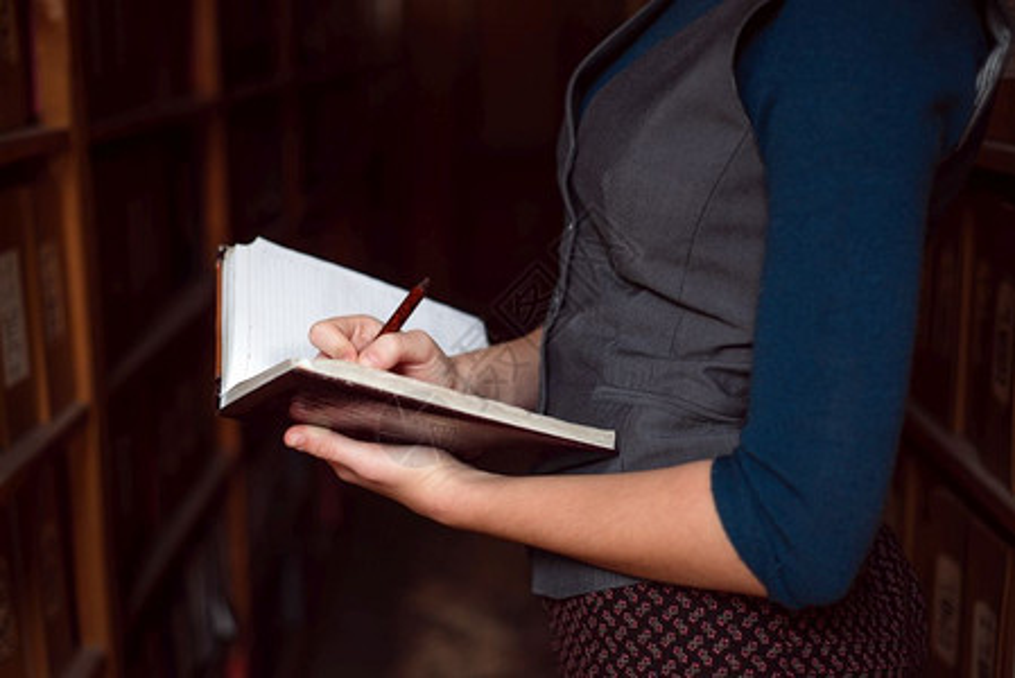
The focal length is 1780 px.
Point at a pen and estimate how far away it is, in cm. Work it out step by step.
Location: (405, 308)
Edges: (378, 335), (428, 279)
Apparent span = √((428 − 378)² + (335 − 279)²) = 75 px
Physical span ≈ 4.8 cm
Distance = focal length × physical span ÷ apparent span = 1780 × 4.8 ÷ 75 = 113.9 cm
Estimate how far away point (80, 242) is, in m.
1.617
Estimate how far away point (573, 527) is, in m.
1.040
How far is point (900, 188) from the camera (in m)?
0.919
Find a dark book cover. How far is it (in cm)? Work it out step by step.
Location: (412, 414)
Edges: (236, 387), (611, 450)
Apparent span = √((611 − 236)² + (450 − 387)²) = 380 px
Physical span ≈ 22.2 cm
Distance = focal length × physical span ÷ apparent span = 1780 × 22.2 ÷ 380 = 104.0 cm
